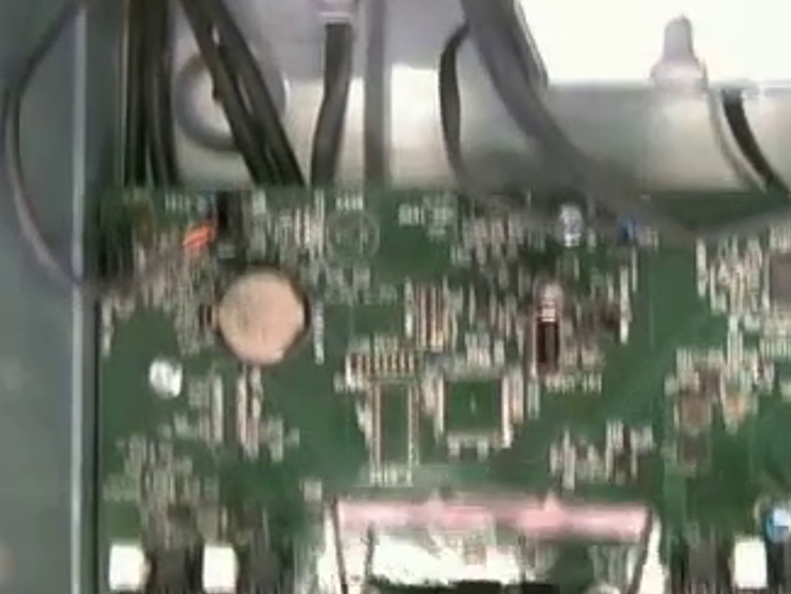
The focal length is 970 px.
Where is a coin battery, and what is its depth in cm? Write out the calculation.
Position in the image: (259, 315)
Edge pixels: (222, 285), (298, 342)
Size in the image = sqrt((298 - 222)**2 + (342 - 285)**2) = 95 px
Actual size ~ 2.2 cm
Distance = focal length * actual size / size in the image = 970 * 2.2 / 95 = 22.5 cm
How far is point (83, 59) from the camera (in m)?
0.22
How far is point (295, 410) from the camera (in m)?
0.23
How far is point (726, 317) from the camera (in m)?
0.22
